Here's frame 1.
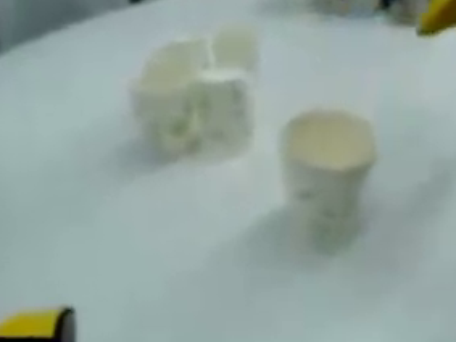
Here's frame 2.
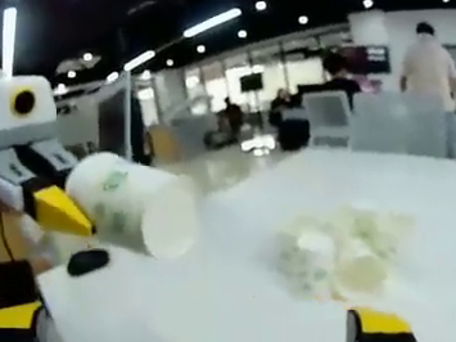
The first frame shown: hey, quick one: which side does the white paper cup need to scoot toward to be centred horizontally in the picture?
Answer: left
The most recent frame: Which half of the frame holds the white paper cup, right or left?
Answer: left
